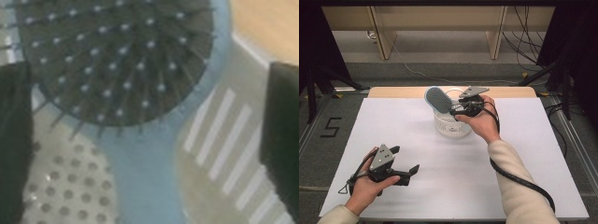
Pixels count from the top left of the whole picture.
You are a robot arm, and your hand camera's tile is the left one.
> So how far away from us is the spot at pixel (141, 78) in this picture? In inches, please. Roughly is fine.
5 in
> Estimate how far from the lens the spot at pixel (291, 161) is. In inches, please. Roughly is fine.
4 in
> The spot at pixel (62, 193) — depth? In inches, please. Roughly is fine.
9 in
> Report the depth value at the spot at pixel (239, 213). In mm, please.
216 mm
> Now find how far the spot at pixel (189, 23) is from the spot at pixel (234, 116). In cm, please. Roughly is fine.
8 cm
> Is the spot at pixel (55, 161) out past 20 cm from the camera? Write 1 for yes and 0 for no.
1
